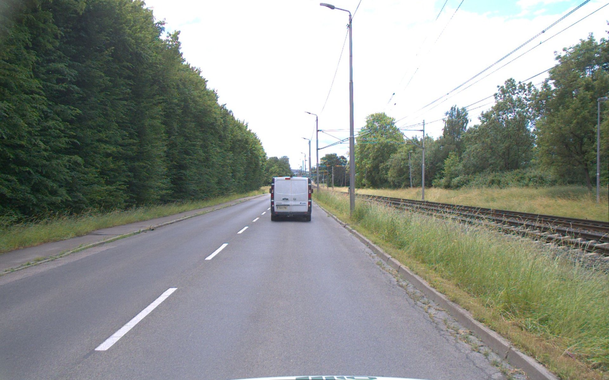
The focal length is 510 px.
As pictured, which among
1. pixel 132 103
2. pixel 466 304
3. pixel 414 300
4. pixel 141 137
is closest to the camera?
pixel 466 304

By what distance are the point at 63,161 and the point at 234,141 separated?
2254 inches

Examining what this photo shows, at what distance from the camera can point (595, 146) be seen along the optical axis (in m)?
34.8

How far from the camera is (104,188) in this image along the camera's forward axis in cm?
2390

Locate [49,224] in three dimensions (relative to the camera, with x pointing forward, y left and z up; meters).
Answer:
(18.52, 9.42, -1.30)

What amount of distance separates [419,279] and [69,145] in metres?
17.4

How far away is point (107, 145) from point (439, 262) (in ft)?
60.4

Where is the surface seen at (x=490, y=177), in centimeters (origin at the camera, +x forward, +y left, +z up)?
(6471, -2283, 108)

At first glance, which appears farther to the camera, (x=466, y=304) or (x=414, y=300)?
(x=414, y=300)

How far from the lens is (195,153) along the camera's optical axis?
140 feet

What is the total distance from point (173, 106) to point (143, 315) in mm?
32585

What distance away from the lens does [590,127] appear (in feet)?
121

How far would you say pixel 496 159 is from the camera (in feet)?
221

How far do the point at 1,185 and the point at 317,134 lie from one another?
41.1 m

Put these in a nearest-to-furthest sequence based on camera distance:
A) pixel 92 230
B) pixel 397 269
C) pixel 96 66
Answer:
1. pixel 397 269
2. pixel 92 230
3. pixel 96 66

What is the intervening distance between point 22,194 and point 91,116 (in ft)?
20.3

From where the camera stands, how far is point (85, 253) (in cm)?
1217

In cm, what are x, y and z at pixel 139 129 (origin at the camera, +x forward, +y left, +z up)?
(2933, 974, 316)

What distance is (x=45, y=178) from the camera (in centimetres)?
1851

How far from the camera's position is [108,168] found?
83.0ft

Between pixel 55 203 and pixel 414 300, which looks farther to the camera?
pixel 55 203

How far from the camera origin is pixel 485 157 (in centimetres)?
7451

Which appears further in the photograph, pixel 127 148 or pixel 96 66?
pixel 127 148
